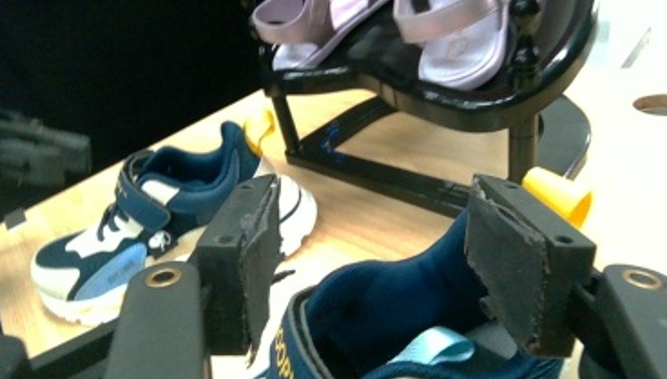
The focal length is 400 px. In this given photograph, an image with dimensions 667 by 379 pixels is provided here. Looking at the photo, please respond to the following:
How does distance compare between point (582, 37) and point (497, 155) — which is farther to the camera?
point (497, 155)

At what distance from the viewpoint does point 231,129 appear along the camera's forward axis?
0.916 ft

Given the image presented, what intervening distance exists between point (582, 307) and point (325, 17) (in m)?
0.30

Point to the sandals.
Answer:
[410, 11]

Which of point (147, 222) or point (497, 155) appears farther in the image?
point (497, 155)

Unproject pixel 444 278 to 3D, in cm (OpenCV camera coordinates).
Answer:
(4.6, 3.7, 16.3)

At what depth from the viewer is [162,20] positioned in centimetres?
112.8

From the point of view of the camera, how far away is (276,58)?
36.4 centimetres

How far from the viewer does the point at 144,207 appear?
0.877 feet

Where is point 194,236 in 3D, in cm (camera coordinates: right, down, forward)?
(-9.8, 3.3, 28.1)

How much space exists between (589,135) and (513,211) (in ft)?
1.01

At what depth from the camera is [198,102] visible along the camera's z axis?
1276 mm

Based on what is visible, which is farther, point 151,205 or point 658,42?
point 658,42

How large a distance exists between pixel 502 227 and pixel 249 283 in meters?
0.05

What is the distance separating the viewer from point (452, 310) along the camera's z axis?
17.0cm

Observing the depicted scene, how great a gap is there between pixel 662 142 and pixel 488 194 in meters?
0.32

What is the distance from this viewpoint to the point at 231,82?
1.34 m

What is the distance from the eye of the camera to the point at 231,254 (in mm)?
70
